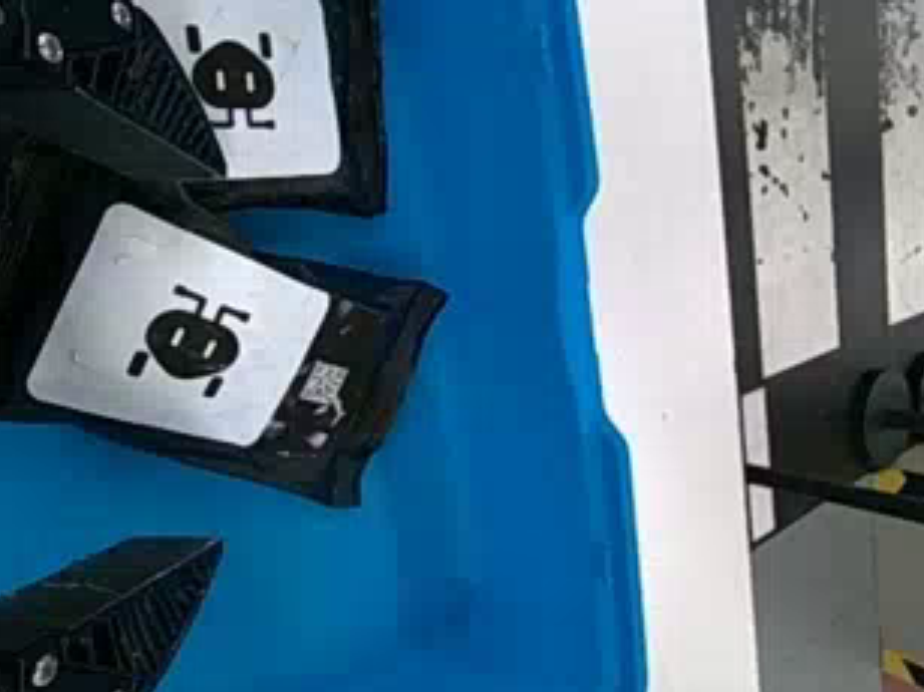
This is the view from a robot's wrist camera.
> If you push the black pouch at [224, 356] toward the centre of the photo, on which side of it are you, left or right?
left
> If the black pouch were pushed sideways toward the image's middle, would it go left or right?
right
